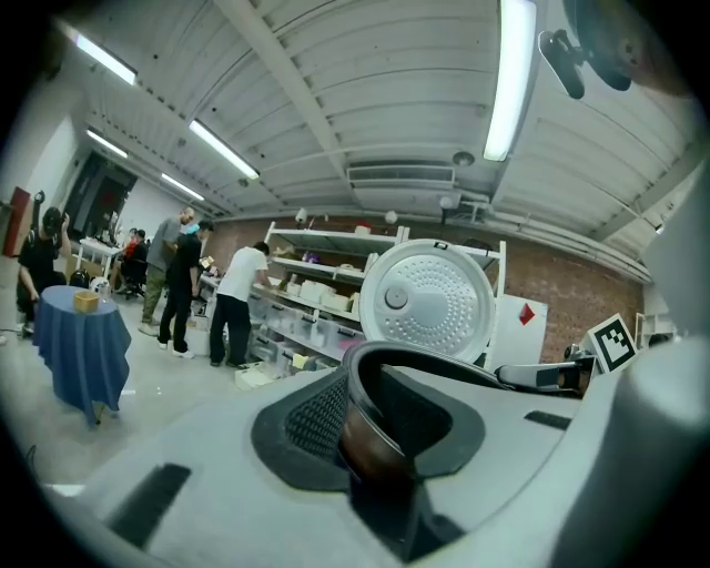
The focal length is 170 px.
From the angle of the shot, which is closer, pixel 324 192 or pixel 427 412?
pixel 427 412

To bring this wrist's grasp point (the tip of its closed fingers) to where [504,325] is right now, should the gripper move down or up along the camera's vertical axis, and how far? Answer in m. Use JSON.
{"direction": "down", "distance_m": 0.303}

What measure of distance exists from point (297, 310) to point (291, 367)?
24.14 inches

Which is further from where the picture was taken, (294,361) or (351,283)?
(351,283)

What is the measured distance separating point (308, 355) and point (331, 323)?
482 millimetres

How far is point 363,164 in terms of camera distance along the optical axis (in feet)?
6.309

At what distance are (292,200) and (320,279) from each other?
2000 millimetres

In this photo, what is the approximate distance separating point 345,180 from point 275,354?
2335 mm

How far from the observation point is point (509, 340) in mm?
1110

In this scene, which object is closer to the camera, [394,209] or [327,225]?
[394,209]

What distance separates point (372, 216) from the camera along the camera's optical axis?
8.168 feet

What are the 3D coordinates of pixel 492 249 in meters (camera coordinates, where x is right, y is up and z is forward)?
(1.237, 0.330, 1.319)

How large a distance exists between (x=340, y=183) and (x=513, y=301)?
2.695 m

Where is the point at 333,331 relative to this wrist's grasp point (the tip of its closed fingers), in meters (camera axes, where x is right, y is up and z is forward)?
(-0.257, -0.389, 1.417)

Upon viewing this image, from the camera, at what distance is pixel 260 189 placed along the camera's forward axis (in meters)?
2.919

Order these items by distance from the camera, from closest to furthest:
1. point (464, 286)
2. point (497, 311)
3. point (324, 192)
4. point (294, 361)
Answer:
point (464, 286) → point (497, 311) → point (294, 361) → point (324, 192)

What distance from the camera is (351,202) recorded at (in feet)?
9.010

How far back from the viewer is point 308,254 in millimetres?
2182

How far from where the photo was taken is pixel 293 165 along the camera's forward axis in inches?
85.08

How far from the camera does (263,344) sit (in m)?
1.745

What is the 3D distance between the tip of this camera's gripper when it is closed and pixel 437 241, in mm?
295

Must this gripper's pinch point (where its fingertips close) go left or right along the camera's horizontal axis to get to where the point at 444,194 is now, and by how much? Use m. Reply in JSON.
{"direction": "right", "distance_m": 0.948}

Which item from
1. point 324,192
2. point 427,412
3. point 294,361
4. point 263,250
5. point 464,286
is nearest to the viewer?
point 427,412

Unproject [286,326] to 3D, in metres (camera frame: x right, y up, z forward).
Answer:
(-0.818, -0.477, 1.756)

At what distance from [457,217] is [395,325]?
2.258 meters

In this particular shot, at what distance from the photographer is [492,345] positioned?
3.661 ft

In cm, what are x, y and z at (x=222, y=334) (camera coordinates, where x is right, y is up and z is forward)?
(-162.5, -59.6, 161.2)
